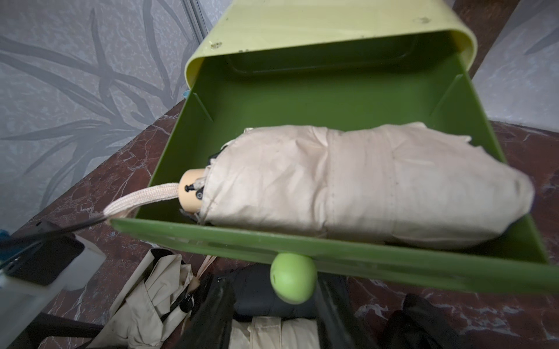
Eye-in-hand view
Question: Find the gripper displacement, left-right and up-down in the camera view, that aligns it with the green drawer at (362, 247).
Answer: 0.033 metres right, 0.033 metres up.

